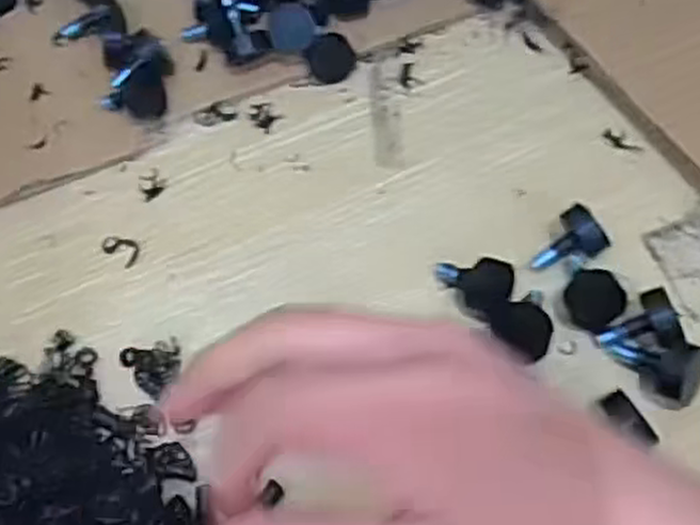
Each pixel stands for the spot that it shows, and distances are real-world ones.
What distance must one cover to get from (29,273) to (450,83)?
0.774 feet

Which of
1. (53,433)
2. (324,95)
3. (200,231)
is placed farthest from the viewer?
(324,95)

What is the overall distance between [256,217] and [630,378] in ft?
0.60

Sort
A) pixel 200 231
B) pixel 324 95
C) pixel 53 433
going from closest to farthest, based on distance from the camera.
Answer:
pixel 53 433 → pixel 200 231 → pixel 324 95

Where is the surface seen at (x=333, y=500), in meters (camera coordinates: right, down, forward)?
(-0.004, 0.060, 0.201)

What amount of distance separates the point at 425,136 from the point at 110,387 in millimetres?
198

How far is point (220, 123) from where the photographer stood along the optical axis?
0.42 meters

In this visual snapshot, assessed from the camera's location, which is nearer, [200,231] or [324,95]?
[200,231]

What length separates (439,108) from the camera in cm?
42.5

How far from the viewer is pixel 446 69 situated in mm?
438

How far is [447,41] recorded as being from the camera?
1.469ft

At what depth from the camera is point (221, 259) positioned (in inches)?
14.85

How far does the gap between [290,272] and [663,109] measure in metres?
0.20

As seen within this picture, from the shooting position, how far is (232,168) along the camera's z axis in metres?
0.41

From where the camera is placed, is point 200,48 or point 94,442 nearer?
point 94,442

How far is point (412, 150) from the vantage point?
1.341 feet

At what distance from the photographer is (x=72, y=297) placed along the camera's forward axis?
0.37 m

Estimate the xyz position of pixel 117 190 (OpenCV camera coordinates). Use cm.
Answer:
(-11.6, -3.6, 39.8)

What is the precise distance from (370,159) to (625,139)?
0.419 feet

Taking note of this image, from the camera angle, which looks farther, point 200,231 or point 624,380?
point 200,231

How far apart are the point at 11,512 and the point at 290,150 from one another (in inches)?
8.39

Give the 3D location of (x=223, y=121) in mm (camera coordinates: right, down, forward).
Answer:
(-67, -74, 422)

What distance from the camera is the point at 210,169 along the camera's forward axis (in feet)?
1.33
